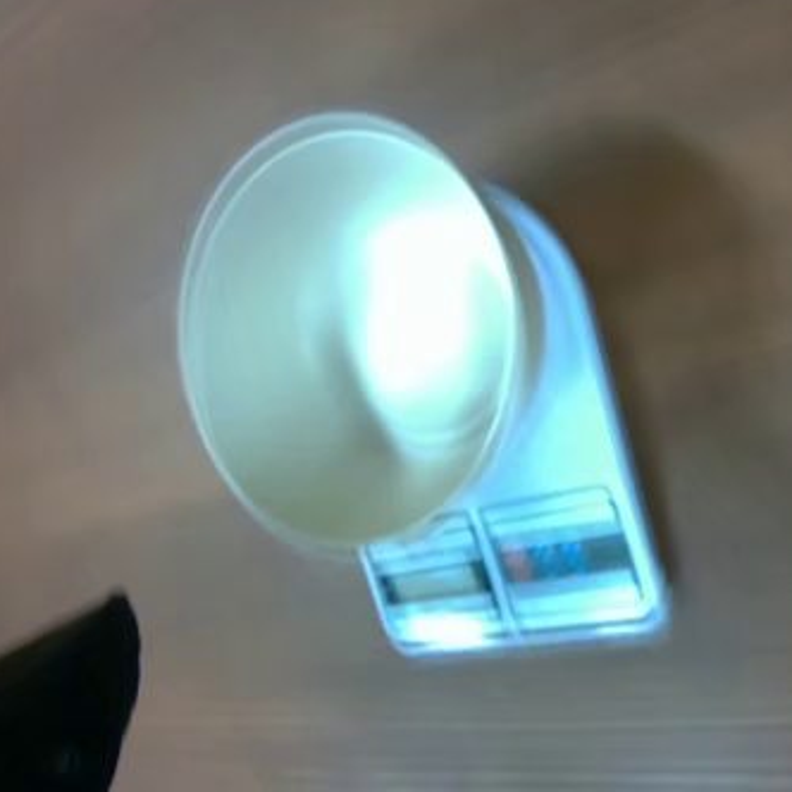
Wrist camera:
Tell me the along-axis distance from the gripper's tips to the scale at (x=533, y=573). Something like 8.4 inches.
How much do the fingers need to go left or right to get in line with the scale? Looks like 0.3 inches to the right.
